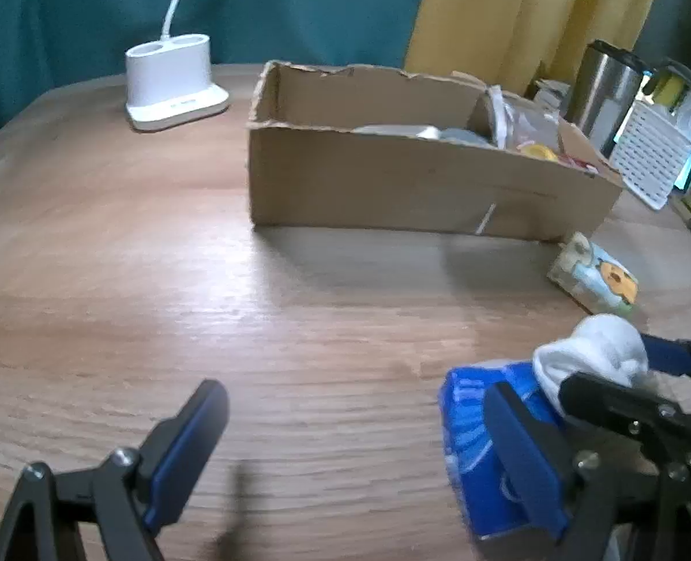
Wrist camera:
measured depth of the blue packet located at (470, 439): 0.119 m.
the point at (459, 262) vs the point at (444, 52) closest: The point at (459, 262).
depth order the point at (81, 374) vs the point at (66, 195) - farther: The point at (66, 195).
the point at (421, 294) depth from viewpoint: 0.185 m.
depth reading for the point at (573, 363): 0.119 m.
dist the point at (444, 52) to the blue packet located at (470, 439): 0.540 m.
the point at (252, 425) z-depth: 0.129 m.
